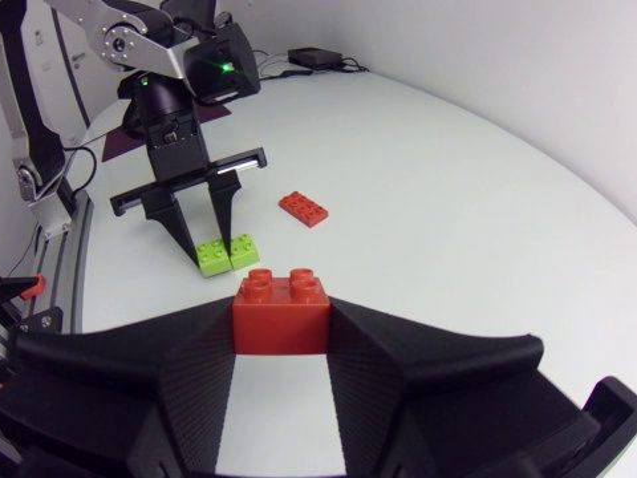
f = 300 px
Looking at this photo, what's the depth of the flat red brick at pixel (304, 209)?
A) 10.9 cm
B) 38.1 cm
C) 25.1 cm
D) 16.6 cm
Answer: B
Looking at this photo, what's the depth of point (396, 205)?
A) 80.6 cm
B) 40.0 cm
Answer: B
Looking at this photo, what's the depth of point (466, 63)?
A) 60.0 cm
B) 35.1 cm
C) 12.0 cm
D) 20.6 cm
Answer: A
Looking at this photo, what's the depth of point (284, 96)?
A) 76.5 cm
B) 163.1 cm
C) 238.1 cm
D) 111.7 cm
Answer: A
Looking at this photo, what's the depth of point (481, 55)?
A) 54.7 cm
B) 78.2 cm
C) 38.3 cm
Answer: A
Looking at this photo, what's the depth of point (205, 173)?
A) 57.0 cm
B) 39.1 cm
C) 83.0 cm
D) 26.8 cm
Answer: D
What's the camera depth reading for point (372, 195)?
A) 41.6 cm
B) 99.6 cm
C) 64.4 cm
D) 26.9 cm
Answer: A
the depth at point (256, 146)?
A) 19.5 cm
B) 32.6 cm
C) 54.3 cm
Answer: C
